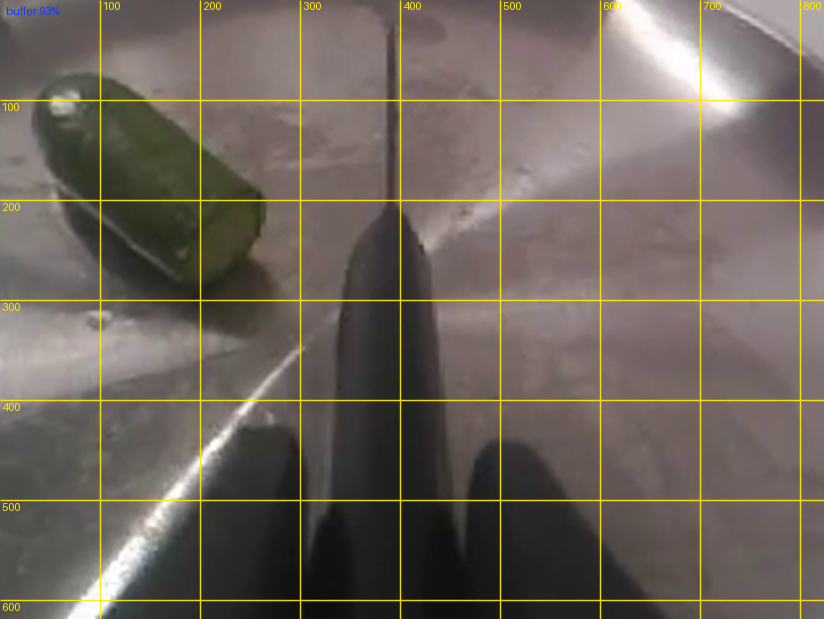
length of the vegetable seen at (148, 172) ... 5.6 centimetres.
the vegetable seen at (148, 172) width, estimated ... 2.5 centimetres.
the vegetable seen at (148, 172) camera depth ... 25.5 centimetres.
